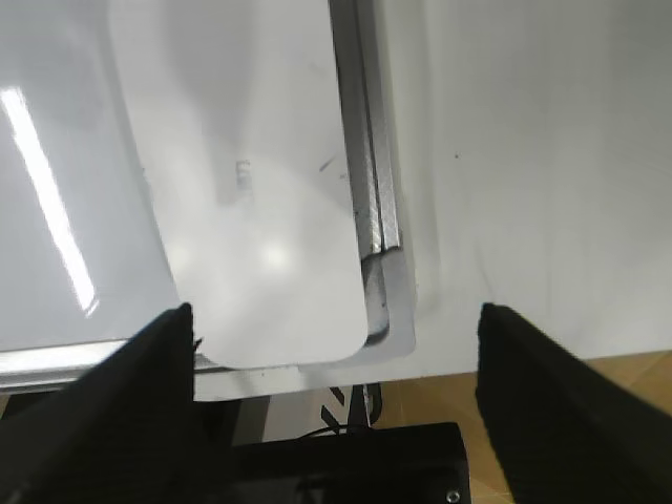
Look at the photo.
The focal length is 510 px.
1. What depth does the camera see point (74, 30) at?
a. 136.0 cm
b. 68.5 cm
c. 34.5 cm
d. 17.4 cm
d. 17.4 cm
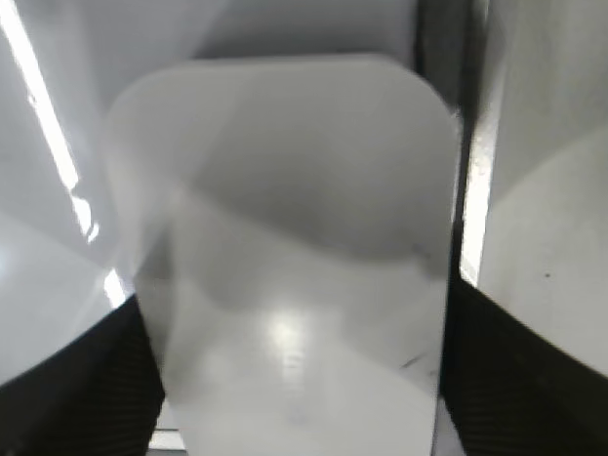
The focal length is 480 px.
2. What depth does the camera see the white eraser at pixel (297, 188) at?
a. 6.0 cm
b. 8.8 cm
b. 8.8 cm
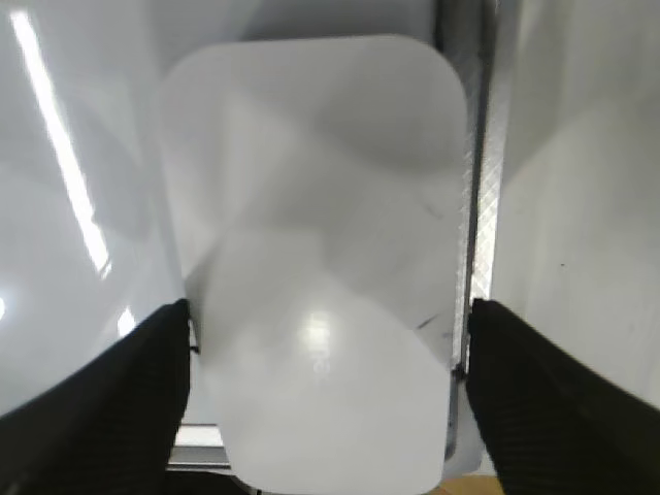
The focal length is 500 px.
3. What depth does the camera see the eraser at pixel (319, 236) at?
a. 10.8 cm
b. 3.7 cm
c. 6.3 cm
a. 10.8 cm
